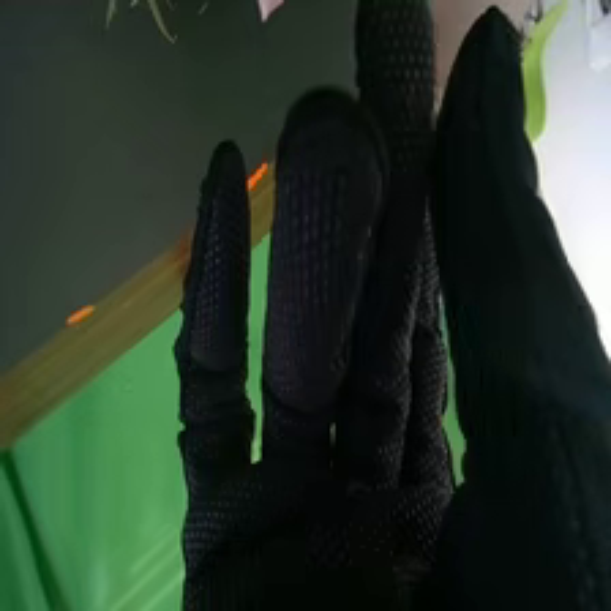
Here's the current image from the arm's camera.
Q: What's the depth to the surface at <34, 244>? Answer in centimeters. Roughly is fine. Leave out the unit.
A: 17
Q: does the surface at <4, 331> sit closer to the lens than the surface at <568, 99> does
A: yep
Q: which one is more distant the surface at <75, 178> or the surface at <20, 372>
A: surface at <20, 372>
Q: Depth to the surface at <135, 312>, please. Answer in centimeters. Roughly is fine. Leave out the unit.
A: 30
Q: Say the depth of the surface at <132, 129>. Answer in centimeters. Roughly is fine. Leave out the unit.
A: 16
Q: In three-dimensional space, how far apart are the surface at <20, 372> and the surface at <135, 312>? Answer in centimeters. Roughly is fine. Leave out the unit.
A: 9
